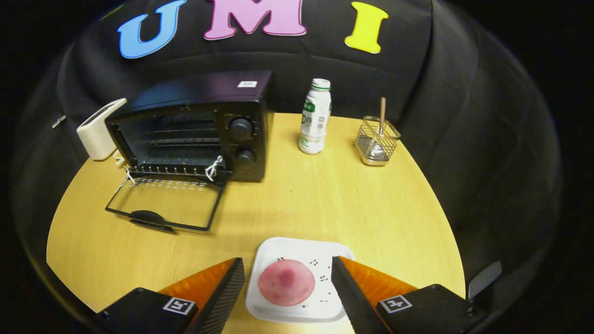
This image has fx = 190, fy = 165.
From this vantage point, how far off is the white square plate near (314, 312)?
18.9 cm
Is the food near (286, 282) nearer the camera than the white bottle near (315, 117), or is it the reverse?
the food
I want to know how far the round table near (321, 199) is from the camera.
35.5 cm
